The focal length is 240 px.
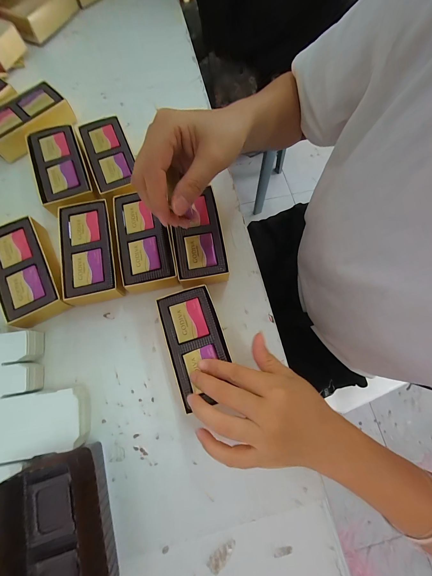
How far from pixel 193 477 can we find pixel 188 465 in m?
0.011

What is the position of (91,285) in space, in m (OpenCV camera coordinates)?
(-0.130, -0.003, 0.254)

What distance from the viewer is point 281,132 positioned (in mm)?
305

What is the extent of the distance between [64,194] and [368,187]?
1.056 feet

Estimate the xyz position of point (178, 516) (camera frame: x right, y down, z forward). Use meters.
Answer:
(-0.034, 0.209, 0.222)

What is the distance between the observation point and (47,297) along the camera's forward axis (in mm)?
249

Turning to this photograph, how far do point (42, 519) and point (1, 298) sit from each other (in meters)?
0.199

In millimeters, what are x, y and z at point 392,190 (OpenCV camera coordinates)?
(144, -79, 198)

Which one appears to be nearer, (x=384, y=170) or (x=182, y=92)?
(x=384, y=170)

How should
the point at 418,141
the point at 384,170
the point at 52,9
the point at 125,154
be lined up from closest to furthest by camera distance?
1. the point at 418,141
2. the point at 384,170
3. the point at 125,154
4. the point at 52,9

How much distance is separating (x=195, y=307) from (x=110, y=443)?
15.7 centimetres

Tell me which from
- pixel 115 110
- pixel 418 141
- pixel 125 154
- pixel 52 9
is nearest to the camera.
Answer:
pixel 418 141

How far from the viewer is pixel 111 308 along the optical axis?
10.93 inches

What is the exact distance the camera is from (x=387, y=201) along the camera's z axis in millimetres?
203

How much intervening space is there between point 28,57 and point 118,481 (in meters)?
0.623

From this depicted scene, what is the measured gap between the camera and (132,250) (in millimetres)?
267

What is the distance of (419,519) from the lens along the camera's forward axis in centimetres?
19.0

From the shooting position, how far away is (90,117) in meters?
0.383

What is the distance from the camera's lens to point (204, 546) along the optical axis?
21.7 centimetres

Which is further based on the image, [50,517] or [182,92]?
[182,92]

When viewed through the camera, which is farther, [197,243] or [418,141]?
[197,243]

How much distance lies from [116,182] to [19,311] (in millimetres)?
177

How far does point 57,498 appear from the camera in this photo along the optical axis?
18.8cm
